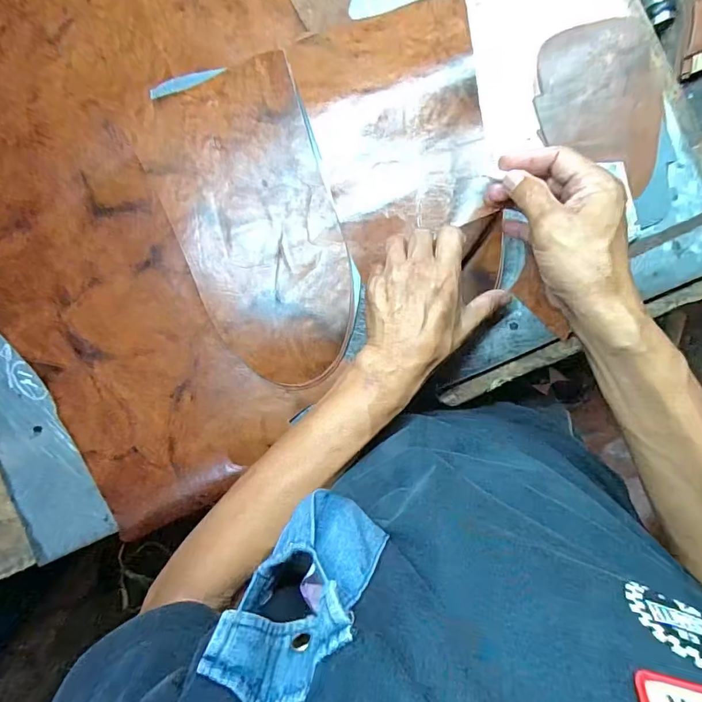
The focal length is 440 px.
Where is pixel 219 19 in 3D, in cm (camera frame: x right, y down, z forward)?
(-12.6, -31.6, 42.0)

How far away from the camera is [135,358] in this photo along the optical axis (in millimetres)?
461

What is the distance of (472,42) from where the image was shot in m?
0.40

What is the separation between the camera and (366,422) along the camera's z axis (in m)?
0.34

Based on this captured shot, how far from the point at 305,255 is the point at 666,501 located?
1.164 feet

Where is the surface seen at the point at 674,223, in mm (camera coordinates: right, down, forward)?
(294, -116, 400)

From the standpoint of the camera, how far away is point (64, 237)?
17.75 inches

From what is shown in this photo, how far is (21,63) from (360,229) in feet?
1.23

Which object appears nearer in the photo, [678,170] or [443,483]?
[443,483]

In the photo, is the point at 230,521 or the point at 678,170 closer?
the point at 230,521

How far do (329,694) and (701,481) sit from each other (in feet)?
0.85

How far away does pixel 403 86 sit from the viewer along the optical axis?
0.41m

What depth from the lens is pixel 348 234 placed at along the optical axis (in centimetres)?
42.9

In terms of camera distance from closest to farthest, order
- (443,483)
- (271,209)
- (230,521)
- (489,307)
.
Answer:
(443,483) < (230,521) < (489,307) < (271,209)

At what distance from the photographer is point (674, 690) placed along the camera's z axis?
0.16m

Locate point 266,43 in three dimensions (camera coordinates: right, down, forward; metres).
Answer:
(-0.080, -0.293, 0.419)

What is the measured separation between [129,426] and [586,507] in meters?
0.42

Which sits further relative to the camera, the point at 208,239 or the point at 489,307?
the point at 208,239

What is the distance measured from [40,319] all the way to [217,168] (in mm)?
243

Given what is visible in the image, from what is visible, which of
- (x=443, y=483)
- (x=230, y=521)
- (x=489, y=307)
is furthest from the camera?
(x=489, y=307)

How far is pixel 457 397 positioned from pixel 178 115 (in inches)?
15.28

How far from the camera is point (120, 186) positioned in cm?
44.3

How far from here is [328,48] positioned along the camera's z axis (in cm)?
41.1
